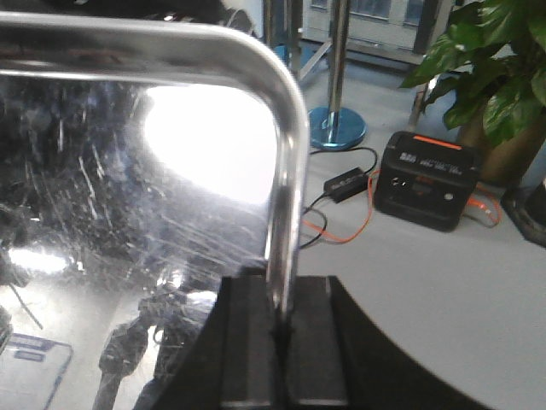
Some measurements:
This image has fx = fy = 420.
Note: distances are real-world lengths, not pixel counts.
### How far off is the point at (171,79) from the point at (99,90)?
3.8 centimeters

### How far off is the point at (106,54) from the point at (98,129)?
3.9 centimeters

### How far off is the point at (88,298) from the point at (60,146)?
7.7 centimeters

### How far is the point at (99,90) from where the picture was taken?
20.3 centimeters

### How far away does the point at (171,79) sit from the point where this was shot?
19.3 centimeters

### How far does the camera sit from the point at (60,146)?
21.4 centimeters

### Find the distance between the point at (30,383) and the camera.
19.5 centimeters

